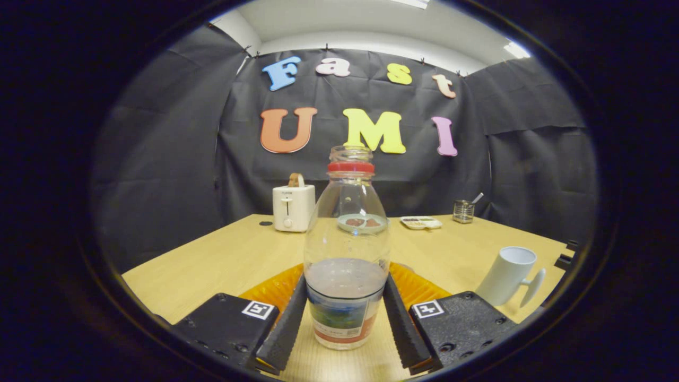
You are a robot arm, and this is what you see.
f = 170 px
> Need depth of the spot at pixel <261, 221> from the camera. Report lengths in m. Just the number.
0.630
> quick check: the spot at pixel <377, 245> or the pale wood-grain table at <211, 265> closer to cam?
spot at pixel <377, 245>
> how far between the pale wood-grain table at <211, 265> and the orange ribbed coaster at <276, 289>
Report lengths in m. Just the number.
0.280
> Roughly how much farther back than the spot at pixel <357, 273> is the spot at pixel <449, 278> (m)? Just the number.
0.130
